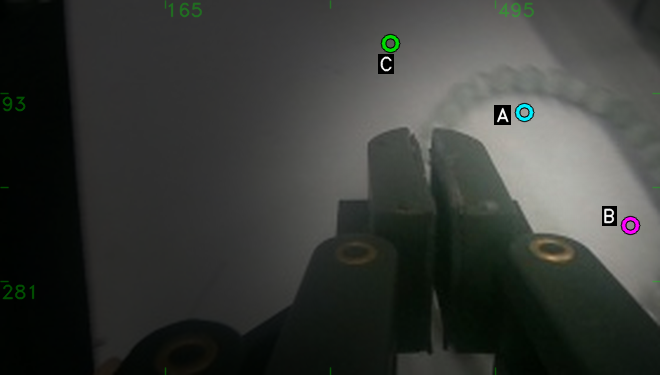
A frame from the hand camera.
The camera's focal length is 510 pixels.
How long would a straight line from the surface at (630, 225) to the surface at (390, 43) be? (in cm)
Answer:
7.1 cm
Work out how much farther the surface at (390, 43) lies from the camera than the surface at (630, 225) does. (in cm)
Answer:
3.2 cm
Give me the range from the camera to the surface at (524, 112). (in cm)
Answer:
11.4 cm
